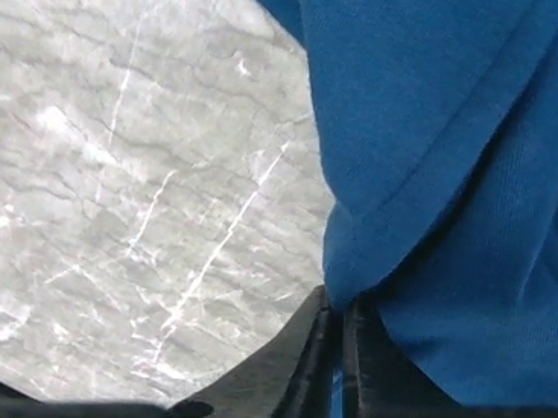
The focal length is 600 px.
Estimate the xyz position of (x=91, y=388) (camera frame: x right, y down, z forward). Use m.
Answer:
(-0.072, 0.070, 0.242)

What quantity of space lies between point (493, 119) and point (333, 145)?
33mm

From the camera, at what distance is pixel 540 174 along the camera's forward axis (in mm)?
123

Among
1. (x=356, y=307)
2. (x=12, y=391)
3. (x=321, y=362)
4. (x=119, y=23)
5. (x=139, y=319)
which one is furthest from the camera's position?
(x=12, y=391)

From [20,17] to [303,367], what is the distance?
0.117m

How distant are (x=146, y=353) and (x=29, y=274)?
4.8 centimetres

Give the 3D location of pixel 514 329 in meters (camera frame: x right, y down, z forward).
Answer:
(0.060, 0.031, 0.146)

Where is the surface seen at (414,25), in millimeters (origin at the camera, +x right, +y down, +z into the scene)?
(24, -32, 104)

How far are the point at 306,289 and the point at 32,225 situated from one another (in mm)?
87

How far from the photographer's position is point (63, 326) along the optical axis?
22.3 centimetres

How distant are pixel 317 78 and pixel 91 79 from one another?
7.1 cm

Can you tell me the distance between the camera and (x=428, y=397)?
78 millimetres

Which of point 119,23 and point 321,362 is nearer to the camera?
point 321,362

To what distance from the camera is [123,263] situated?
198mm

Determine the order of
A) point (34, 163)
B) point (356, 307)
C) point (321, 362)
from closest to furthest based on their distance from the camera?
point (321, 362), point (356, 307), point (34, 163)

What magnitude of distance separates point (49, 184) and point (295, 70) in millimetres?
85

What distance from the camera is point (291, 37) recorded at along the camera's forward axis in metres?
0.142

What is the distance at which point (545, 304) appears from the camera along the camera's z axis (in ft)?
0.477

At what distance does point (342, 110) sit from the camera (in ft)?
0.383

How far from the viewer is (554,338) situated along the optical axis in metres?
0.150

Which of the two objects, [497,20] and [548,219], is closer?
[497,20]

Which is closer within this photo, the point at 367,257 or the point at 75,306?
the point at 367,257

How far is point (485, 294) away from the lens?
13.9cm
